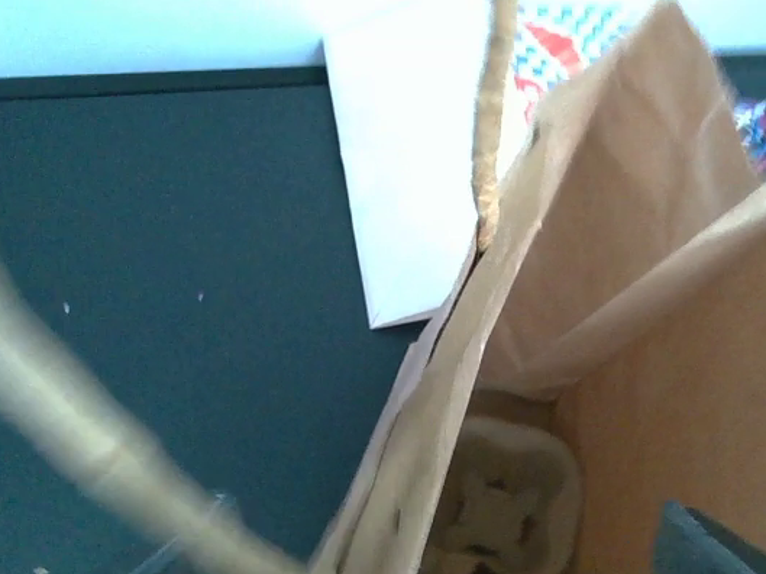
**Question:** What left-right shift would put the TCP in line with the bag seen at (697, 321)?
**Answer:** 10.9 cm to the right.

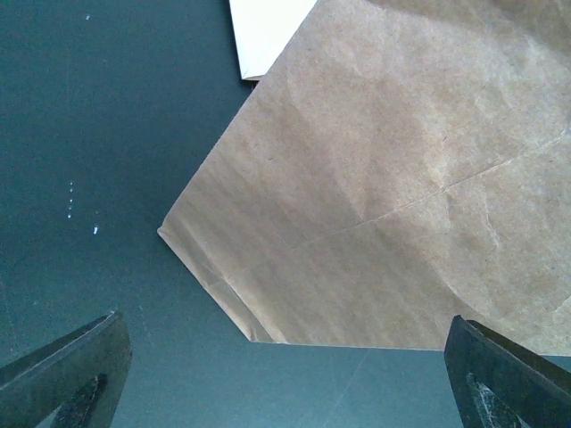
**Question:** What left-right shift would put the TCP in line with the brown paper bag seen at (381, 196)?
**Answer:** 2.9 cm to the right.

